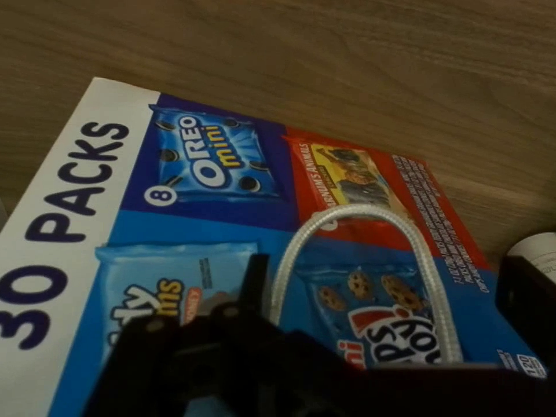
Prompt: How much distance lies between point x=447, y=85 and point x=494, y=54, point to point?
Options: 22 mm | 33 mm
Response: 33 mm

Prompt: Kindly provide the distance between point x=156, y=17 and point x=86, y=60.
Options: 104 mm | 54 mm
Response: 54 mm

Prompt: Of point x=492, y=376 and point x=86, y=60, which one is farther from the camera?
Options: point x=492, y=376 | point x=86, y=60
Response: point x=86, y=60

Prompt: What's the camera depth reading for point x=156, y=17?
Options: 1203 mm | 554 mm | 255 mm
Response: 255 mm

